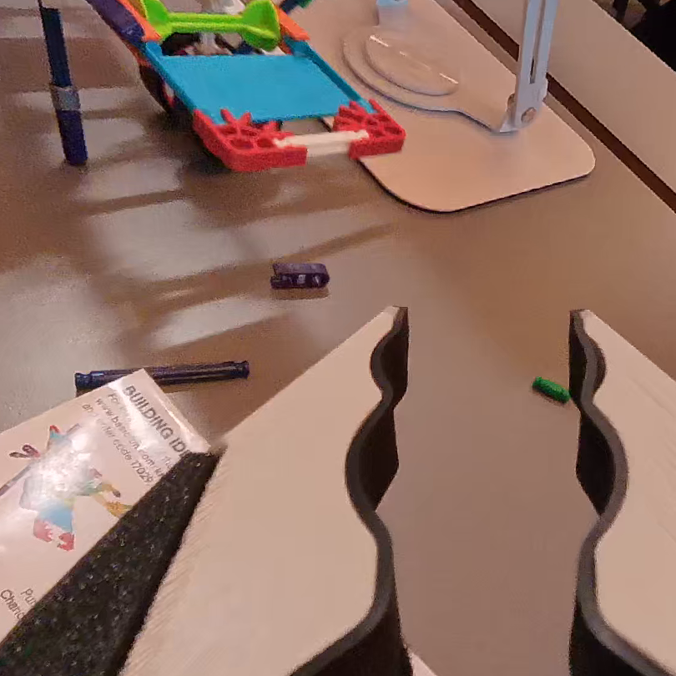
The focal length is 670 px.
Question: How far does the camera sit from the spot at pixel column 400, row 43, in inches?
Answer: 17.4 inches

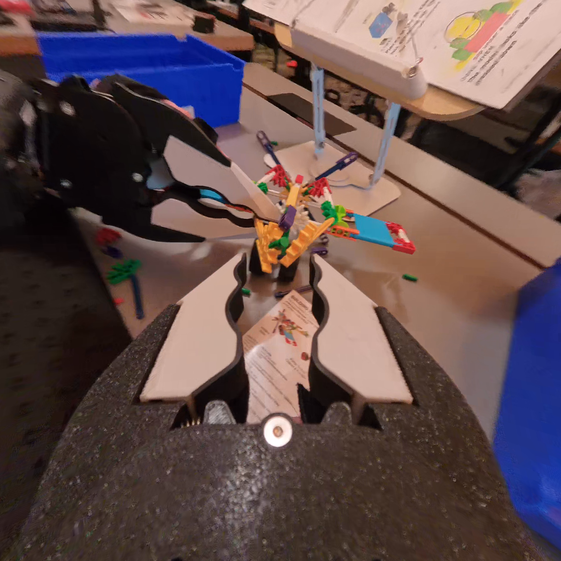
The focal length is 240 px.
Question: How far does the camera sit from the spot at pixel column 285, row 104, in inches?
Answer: 24.5 inches

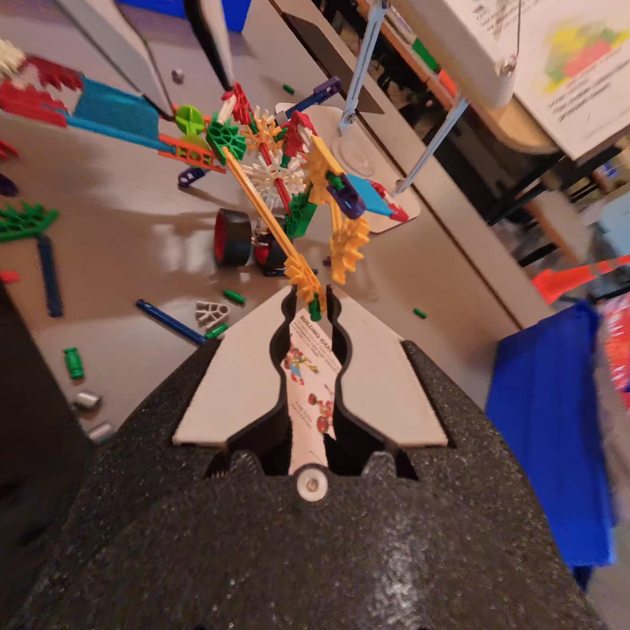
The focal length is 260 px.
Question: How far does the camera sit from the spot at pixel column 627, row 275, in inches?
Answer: 182.8 inches

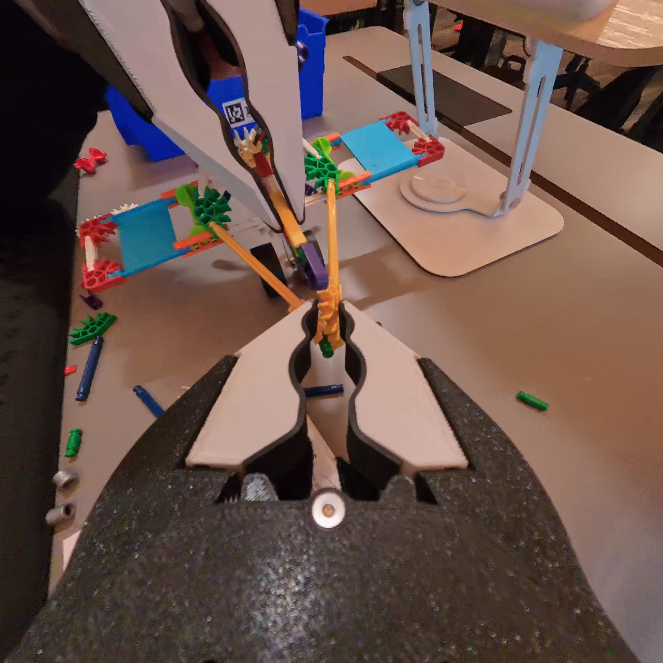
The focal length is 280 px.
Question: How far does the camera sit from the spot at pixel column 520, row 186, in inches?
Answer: 10.0 inches

